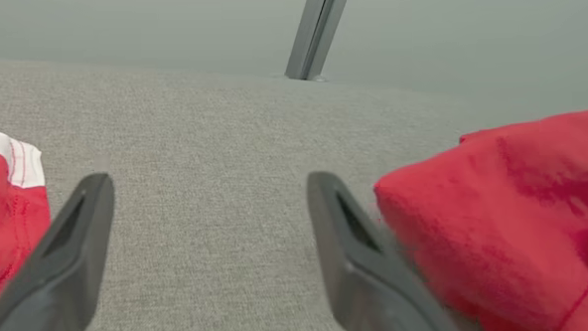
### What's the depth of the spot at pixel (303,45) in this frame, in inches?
29.6 in

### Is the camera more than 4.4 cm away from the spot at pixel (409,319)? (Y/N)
Y

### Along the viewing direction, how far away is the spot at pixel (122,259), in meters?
0.219 m

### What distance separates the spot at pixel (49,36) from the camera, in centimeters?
60.3 cm

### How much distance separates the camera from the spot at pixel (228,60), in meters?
0.720 m

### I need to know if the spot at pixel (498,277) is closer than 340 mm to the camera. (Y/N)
Y

